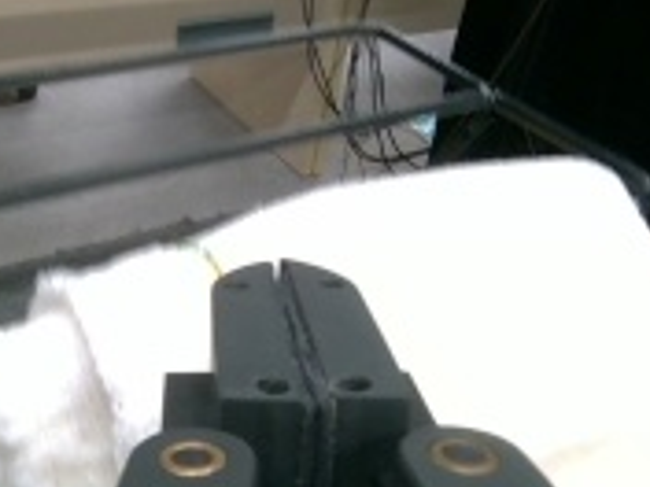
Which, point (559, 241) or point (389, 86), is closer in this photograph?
point (559, 241)

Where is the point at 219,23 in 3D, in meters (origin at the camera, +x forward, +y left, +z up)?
(1.555, 0.209, 0.423)

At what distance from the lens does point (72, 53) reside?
4.570 ft

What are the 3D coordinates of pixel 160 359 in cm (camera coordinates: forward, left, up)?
(10.3, 2.2, -1.5)

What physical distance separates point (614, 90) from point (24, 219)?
117.0cm

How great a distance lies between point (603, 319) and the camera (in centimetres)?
14.7

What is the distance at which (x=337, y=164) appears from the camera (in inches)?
74.78

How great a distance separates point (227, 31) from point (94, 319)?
1526 millimetres

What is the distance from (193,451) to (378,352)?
2.5cm

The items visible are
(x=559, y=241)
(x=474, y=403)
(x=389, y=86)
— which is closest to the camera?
(x=474, y=403)

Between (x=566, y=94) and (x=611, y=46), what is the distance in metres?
0.107

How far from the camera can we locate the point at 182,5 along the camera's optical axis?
1.480m

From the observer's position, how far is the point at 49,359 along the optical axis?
0.368ft

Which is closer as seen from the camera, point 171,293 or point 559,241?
point 171,293

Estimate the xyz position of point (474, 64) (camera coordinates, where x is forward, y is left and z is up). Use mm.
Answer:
(1575, -267, 331)

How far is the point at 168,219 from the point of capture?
65.98 inches

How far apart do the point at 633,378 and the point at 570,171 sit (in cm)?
4.4

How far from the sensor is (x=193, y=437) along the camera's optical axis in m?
0.071

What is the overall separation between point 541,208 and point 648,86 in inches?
59.76

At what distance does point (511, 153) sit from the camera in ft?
5.321

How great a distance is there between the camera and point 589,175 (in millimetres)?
167

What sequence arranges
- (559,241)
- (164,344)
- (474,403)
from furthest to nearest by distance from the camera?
(559,241) → (474,403) → (164,344)
